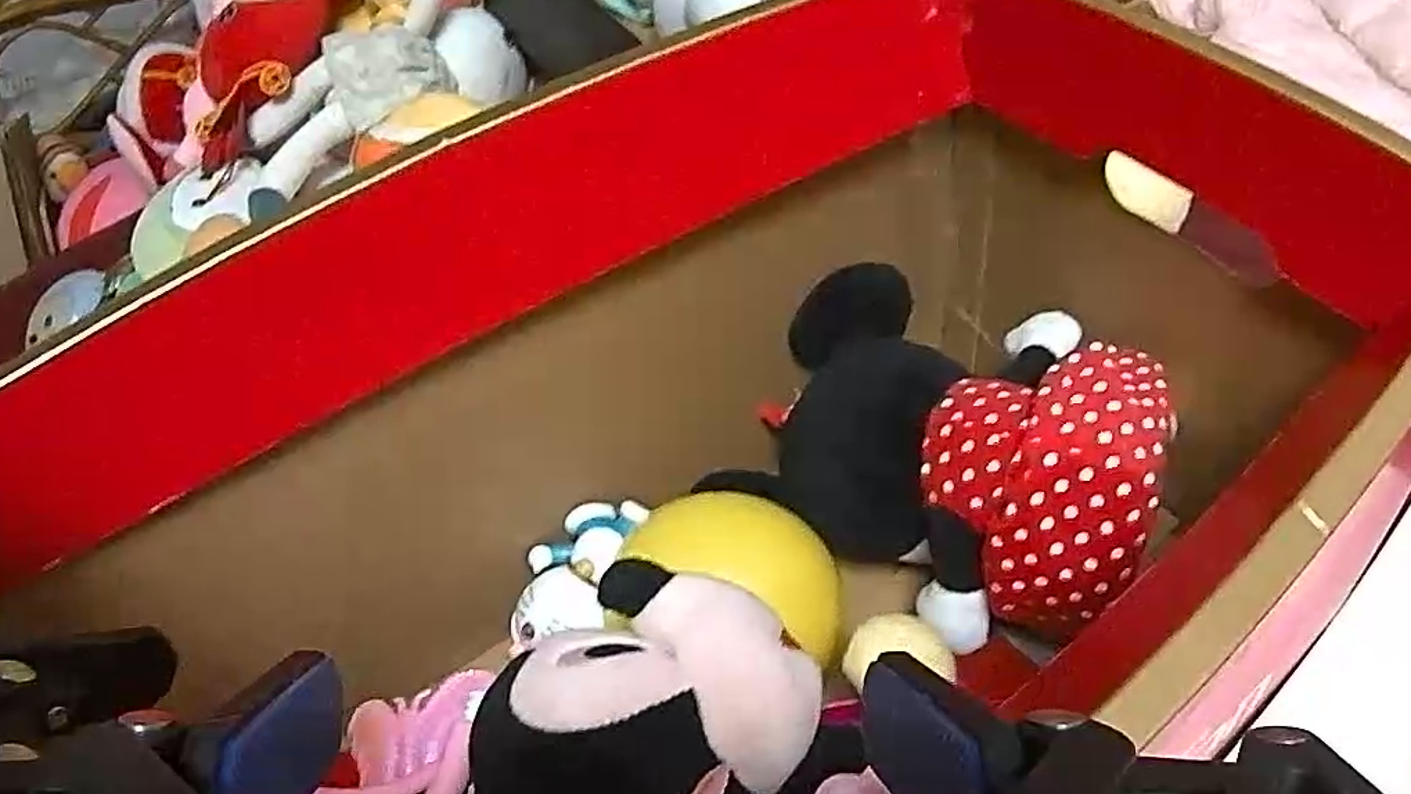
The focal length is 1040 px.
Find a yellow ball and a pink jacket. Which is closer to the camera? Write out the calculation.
Yellow ball: pixel (737, 538), depth ≈ 40.0 cm
Pink jacket: pixel (1368, 25), depth ≈ 66.8 cm
Comparison: 40.0 < 66.8
Closer to the camera: yellow ball
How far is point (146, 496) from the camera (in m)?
0.331
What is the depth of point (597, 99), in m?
0.354
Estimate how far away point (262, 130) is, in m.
0.810
